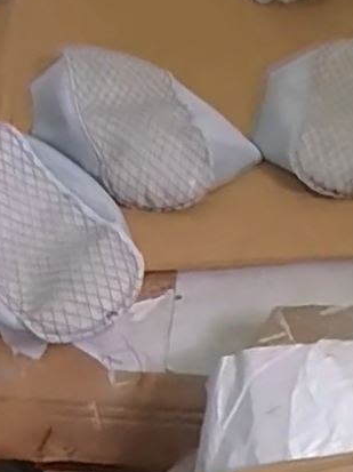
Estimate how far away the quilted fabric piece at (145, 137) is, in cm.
96.3
